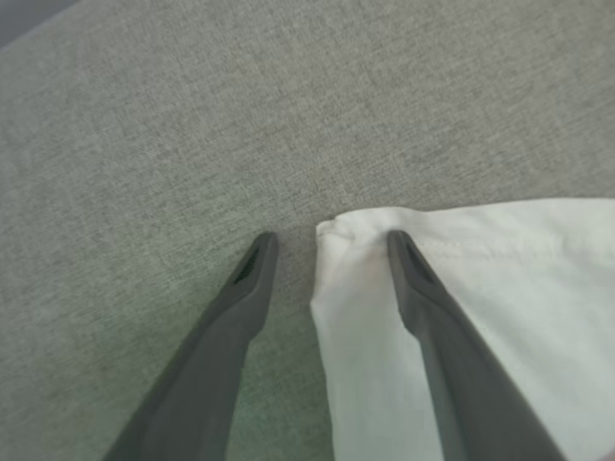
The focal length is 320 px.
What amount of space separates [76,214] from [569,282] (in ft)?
0.530

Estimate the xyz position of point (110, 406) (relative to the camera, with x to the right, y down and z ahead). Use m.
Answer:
(-0.065, 0.058, 0.105)

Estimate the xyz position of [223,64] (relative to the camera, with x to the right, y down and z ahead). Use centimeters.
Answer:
(-2.8, -5.5, 10.1)

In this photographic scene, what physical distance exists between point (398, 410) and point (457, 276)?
0.047 meters

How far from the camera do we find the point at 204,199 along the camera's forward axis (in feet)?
0.335

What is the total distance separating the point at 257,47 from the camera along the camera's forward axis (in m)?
0.101

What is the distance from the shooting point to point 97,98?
104 mm

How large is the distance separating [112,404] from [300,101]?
0.118 meters

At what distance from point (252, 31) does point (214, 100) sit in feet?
0.086

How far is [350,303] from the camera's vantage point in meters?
0.103

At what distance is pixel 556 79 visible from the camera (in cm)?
9.4

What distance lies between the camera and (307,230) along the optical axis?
10.0 centimetres

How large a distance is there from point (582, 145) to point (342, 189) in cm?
7.9

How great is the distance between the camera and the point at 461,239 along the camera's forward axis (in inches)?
3.76

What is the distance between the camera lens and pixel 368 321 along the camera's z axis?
0.102 metres

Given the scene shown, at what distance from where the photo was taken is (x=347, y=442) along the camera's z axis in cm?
10.1

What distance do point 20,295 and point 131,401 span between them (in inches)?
2.05

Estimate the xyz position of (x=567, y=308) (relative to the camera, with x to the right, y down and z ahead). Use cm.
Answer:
(8.3, 2.5, 9.5)
